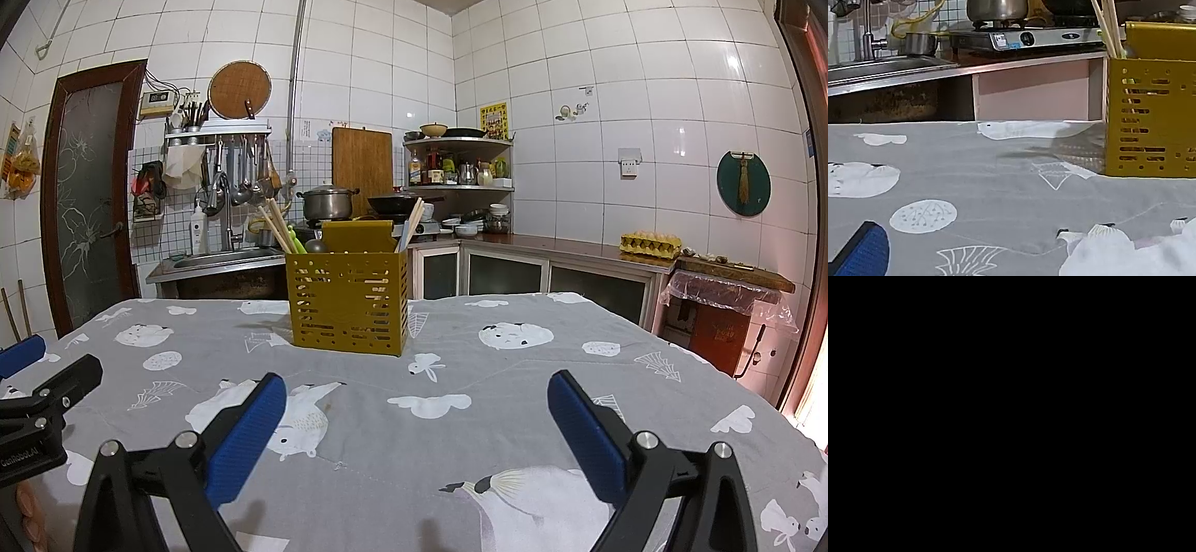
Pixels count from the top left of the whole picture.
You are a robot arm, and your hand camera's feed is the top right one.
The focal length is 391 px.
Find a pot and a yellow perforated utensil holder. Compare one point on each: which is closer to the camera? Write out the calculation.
Pot: at (999, 5), depth ≈ 142.7 cm
Yellow perforated utensil holder: at (1174, 118), depth ≈ 39.7 cm
Comparison: 39.7 < 142.7
Answer: yellow perforated utensil holder
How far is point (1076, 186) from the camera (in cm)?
39.3
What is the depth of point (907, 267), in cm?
25.9
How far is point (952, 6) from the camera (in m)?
1.693
